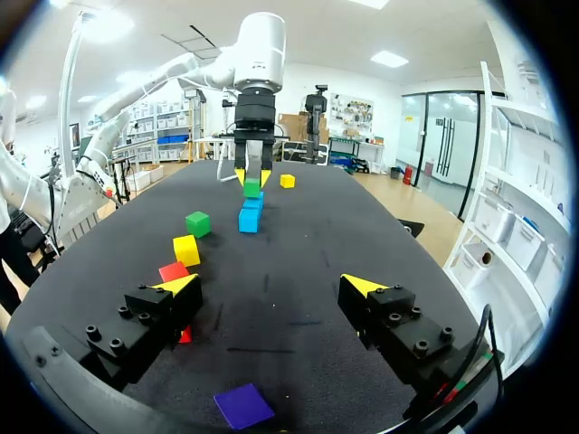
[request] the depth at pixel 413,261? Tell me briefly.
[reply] Depth: 0.25 m.
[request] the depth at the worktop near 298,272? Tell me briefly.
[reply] Depth: 0.24 m.
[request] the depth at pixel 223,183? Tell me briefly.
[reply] Depth: 0.54 m.
